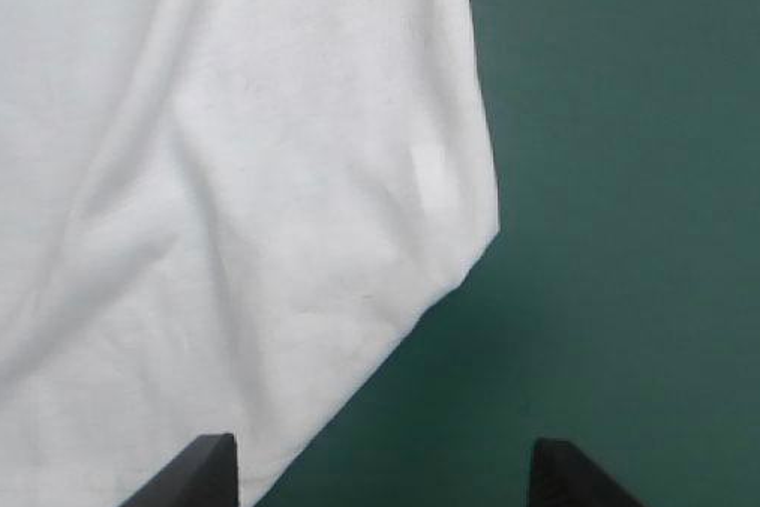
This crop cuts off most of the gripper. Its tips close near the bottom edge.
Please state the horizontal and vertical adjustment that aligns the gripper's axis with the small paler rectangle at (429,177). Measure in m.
0.015 right / 0.026 up
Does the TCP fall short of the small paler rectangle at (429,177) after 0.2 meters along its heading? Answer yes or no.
no
